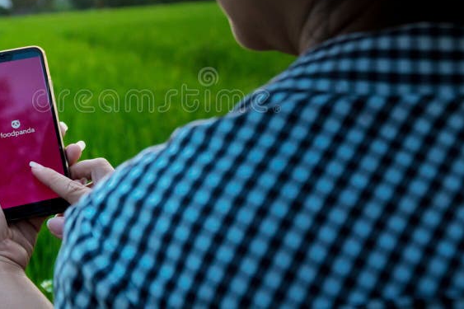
What's the range from the camera to the smartphone at (16, 128)? No need to be exact. Say it as you would aloud.
Answer: eighty-nine centimetres
